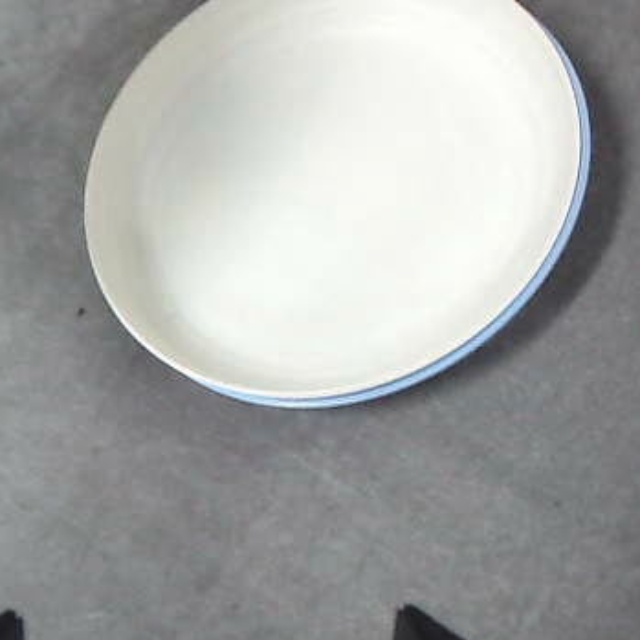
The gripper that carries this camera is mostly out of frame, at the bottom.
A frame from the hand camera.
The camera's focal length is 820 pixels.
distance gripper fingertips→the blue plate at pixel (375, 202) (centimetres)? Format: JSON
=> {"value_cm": 27.5}
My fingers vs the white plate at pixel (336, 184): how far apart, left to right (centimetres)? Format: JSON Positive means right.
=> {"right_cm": 5.8}
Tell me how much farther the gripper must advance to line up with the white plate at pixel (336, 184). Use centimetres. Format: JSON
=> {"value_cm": 27.7}
